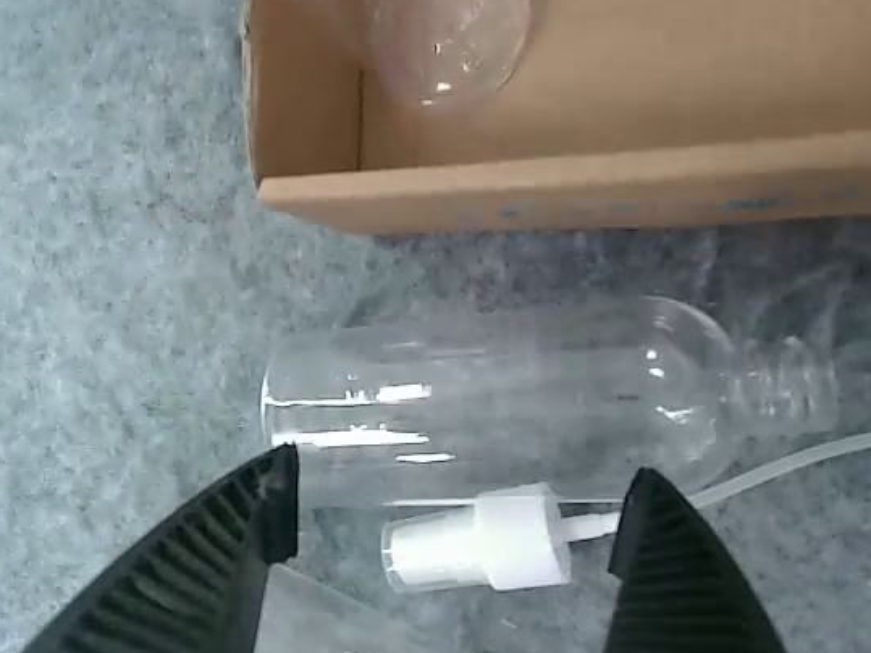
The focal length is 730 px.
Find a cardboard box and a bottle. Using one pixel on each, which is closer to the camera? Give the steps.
Cardboard box: at (679, 94), depth ≈ 16.8 cm
Bottle: at (438, 411), depth ≈ 18.8 cm
Compare the depths: 16.8 < 18.8
Closer: cardboard box
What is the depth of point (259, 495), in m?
0.12
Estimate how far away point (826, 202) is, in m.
0.14
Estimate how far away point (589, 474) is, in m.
0.17
